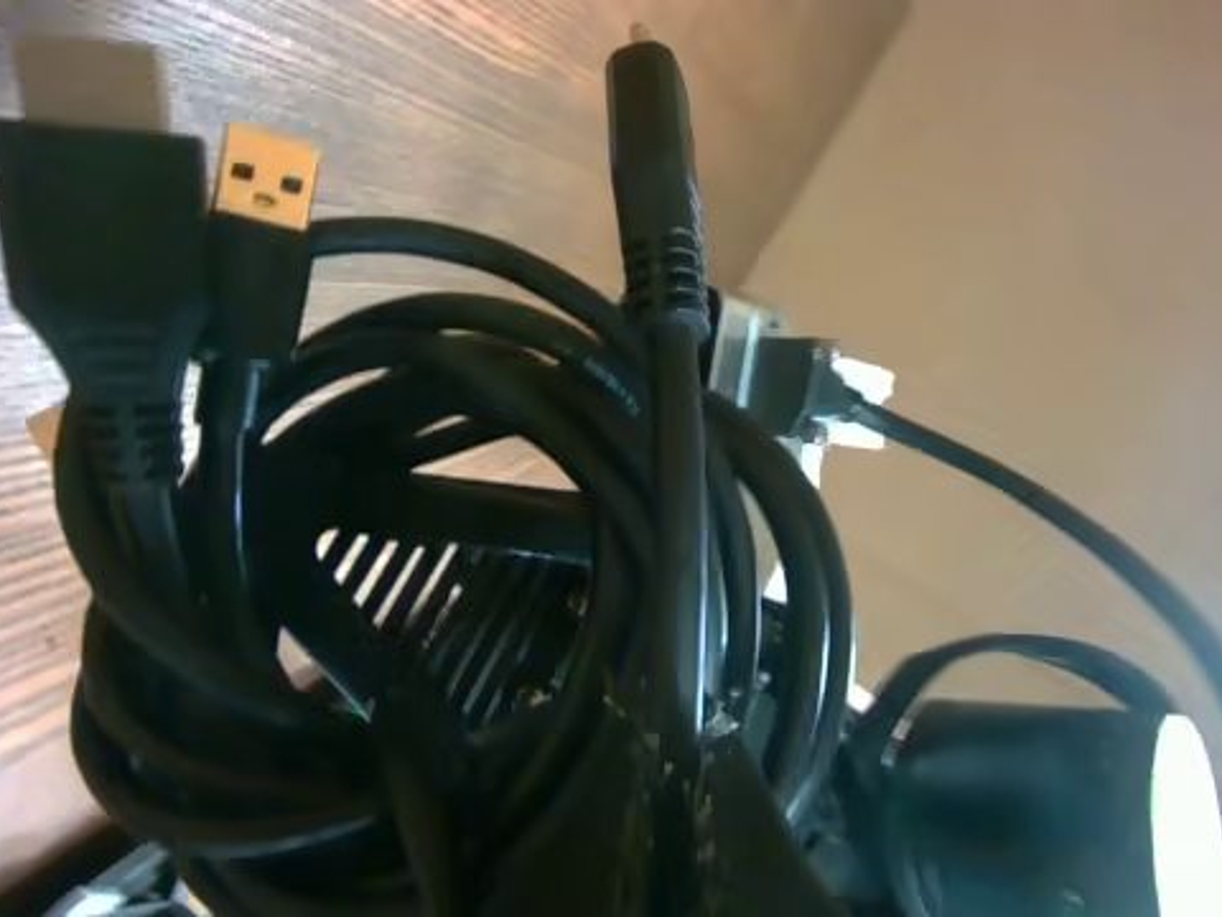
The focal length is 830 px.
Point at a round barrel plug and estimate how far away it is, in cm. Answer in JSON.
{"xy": [653, 128], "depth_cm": 11.1}
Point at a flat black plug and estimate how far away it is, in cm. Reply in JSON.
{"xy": [87, 207], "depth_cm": 9.9}
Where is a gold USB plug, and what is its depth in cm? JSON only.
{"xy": [271, 177], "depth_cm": 11.2}
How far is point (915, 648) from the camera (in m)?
0.903
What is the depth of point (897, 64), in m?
0.784
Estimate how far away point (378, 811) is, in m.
0.099
